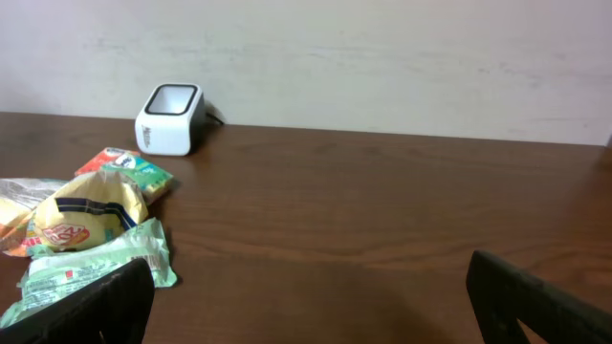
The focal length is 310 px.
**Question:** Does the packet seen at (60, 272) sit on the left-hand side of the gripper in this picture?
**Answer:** Yes.

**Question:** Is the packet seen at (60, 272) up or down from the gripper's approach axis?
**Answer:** Down.

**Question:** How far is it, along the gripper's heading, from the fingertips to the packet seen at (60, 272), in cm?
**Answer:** 13.0 centimetres.

